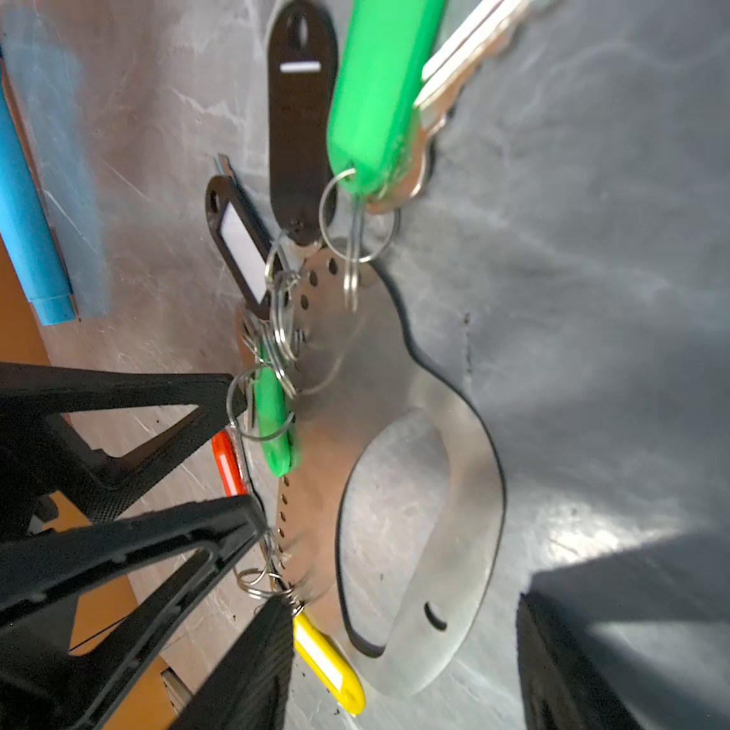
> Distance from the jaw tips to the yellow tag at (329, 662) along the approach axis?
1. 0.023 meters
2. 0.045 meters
2
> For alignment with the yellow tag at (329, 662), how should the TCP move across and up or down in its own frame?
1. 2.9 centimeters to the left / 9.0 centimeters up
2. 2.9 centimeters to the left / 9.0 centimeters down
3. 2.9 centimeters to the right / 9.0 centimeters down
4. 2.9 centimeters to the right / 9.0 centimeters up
2
